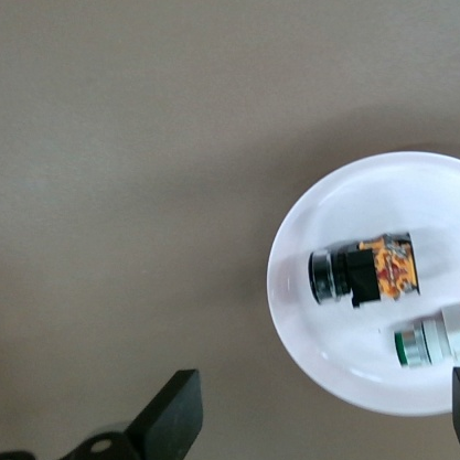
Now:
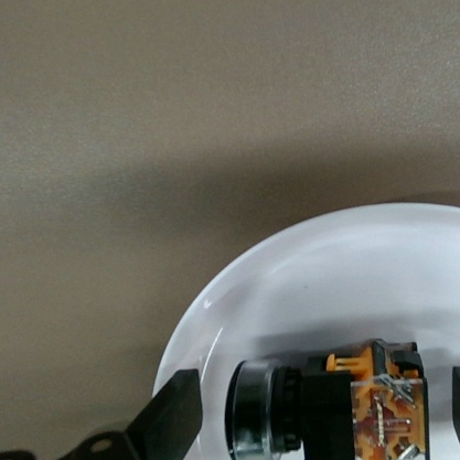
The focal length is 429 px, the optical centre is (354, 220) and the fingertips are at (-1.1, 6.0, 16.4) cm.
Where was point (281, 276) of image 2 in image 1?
[328, 203]
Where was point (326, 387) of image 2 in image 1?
[360, 257]
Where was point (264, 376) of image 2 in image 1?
[326, 257]
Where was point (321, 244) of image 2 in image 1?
[350, 181]
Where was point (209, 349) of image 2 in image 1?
[293, 249]
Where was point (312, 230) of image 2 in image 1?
[343, 174]
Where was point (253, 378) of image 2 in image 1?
[320, 259]
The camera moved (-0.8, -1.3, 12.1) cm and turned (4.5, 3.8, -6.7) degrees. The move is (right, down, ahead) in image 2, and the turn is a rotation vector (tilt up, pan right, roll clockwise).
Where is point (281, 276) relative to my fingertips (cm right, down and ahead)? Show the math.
Same point in image 1: (328, 203)
Lens distortion: small
Corrected for the turn = (328, 203) rotated by (-4.5, -3.8, 6.7) degrees = (300, 232)
Parallax in y = 232 − 276 = -44 px
Pixels from centre = 232 − 220 = 12 px
Depth = (focal length × move down − pixels from centre × move ahead) / parallax = (429 × (-1.3) − 12 × 12.1) / (-44) = (-557.7 − 145.2) / (-44) = -702.9 / (-44) = 16.0 cm
Right of the camera = (x − centre x) × depth / focal length = (281 − 354) × 16.0 / 429 = -2.7 cm
Down from the camera = (y − centre y) × depth / focal length = (276 − 220) × 16.0 / 429 = 2.1 cm
From the fingertips = (right, down, depth) − fingertips = (-2.7, 2.1, 16.0) − (-1.1, 6.0, 16.4) = (-1.6, -3.9, -0.4) cm
If I closed now, would that point be between the fingertips? no
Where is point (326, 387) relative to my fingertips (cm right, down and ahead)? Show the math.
Same point in image 1: (360, 257)
Lens distortion: small
Corrected for the turn = (360, 257) rotated by (-4.5, -3.8, 6.7) degrees = (325, 290)
Parallax in y = 290 − 387 = -97 px
Pixels from centre = 290 − 220 = 70 px
Depth = (focal length × move down − pixels from centre × move ahead) / parallax = (429 × (-1.3) − 70 × 12.1) / (-97) = (-557.7 − 847) / (-97) = -1404.7 / (-97) = 14.5 cm
Right of the camera = (x − centre x) × depth / focal length = (326 − 354) × 14.5 / 429 = -0.9 cm
Down from the camera = (y − centre y) × depth / focal length = (387 − 220) × 14.5 / 429 = 5.6 cm
From the fingertips = (right, down, depth) − fingertips = (-0.9, 5.6, 14.5) − (-1.1, 6.0, 16.4) = (0.2, -0.4, -1.9) cm
If I closed now, would that point be between the fingertips? yes
